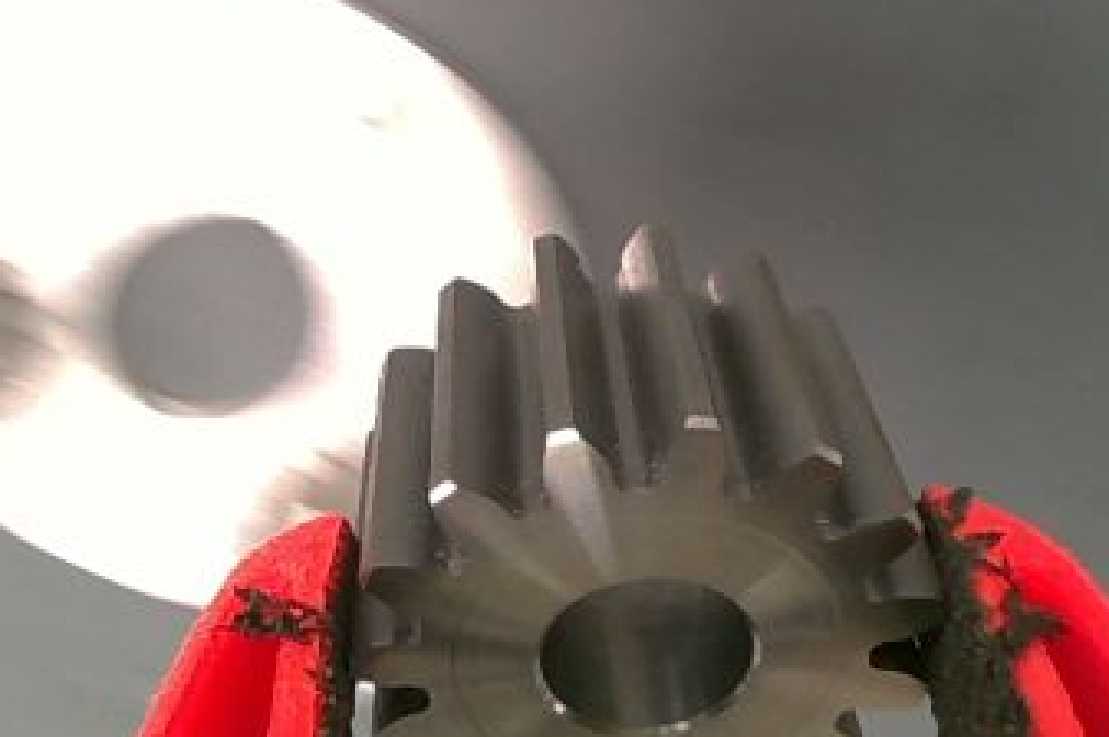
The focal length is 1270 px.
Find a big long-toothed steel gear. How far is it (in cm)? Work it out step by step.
Position in the image: (640, 551)
Edge pixels: (363, 534), (916, 534)
Size in pixels = 916 - 363 = 553 px
True size ≈ 3.7 cm
Depth = focal length × true size / size in pixels = 1270 × 3.7 / 553 = 8.5 cm
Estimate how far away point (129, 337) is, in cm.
24.5
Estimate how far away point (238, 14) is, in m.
0.227
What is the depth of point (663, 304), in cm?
9.1
